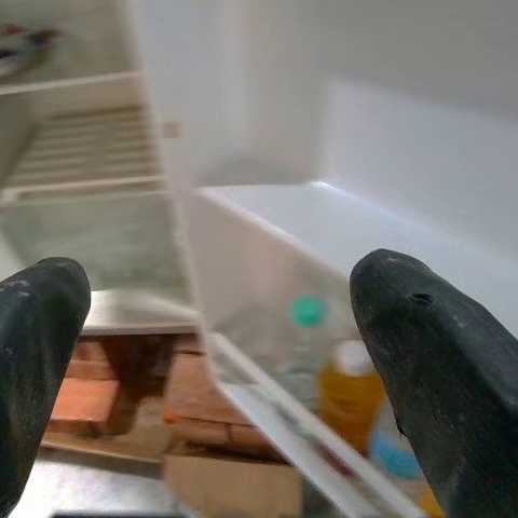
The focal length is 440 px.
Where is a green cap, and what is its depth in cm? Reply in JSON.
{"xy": [309, 308], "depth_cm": 41.9}
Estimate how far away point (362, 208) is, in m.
0.33
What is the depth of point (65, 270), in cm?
9.3
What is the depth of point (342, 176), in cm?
33.8
